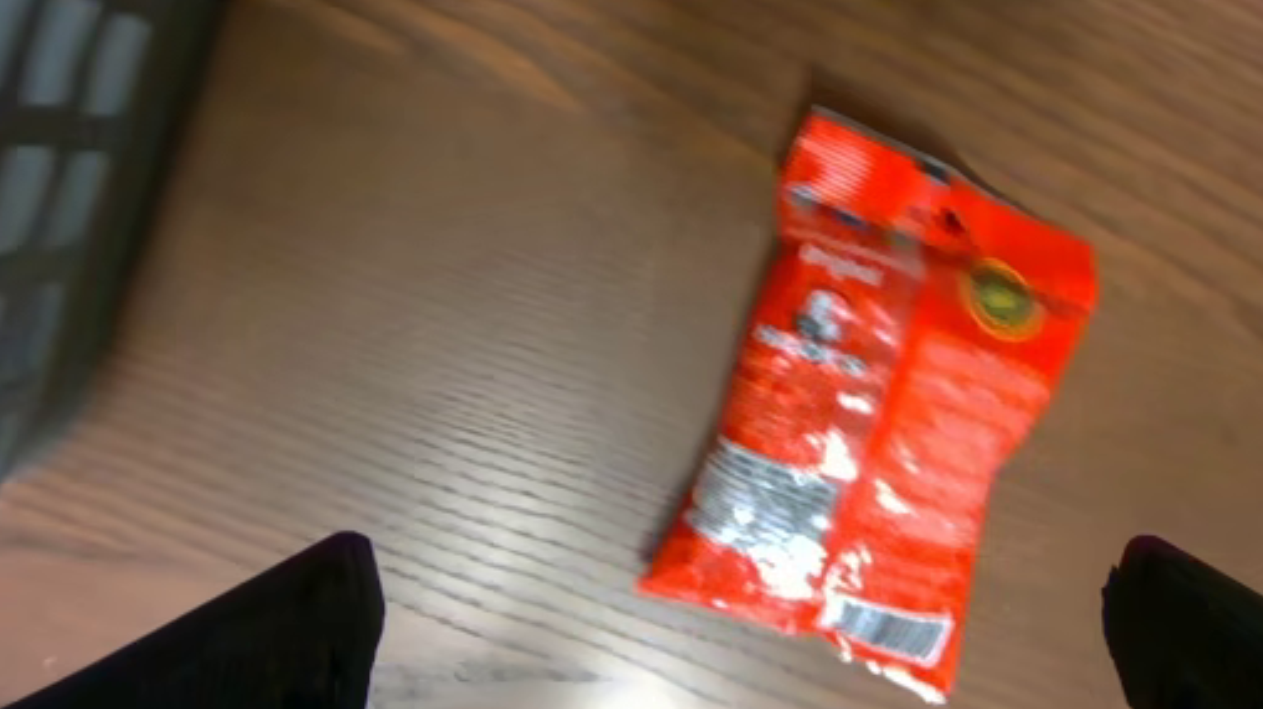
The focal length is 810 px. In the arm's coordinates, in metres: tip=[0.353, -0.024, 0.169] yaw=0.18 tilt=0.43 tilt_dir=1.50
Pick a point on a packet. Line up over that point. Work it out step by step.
Packet: at (926, 293)
Where the gripper would land: (674, 371)
Error right in the picture ~ 0.075 m
Error up in the picture ~ 0.029 m
Picture right, in the arm's axes = (cos(yaw), sin(yaw)) = (cos(0.18), sin(0.18)) = (0.984, 0.179)
Picture up, in the arm's axes = (-sin(yaw), cos(yaw)) = (-0.179, 0.984)
Move = error right * picture right + error up * picture up = 0.075 * (0.984, 0.179) + 0.029 * (-0.179, 0.984) = (0.069, 0.042) m
New position = tip + move = (0.353, -0.024) + (0.069, 0.042) = (0.422, 0.018) m
Length of the move = sqrt(0.069**2 + 0.042**2) = 0.081 m
Lined up before the move (within 0.02 m)? 0.081 >= 0.02, so no
